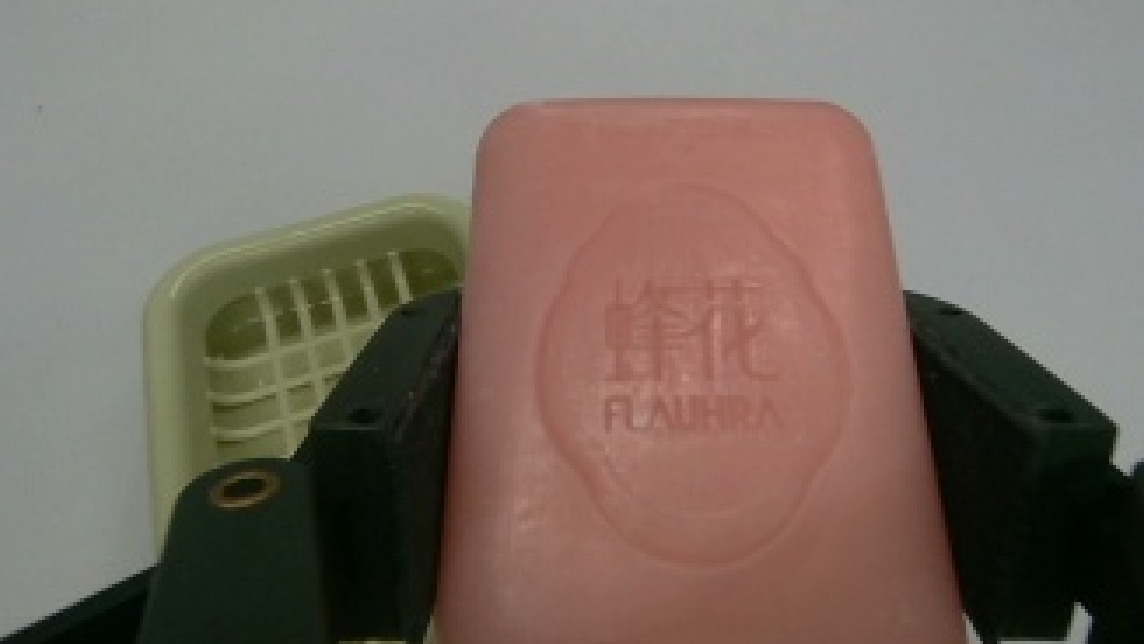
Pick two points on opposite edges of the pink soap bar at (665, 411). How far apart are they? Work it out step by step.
Real size ≈ 5.0 cm
Edges: (456, 411), (918, 411)
Size in pixels = 918 - 456 = 462 px
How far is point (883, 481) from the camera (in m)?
0.08
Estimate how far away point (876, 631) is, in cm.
7.1
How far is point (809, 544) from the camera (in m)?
0.07
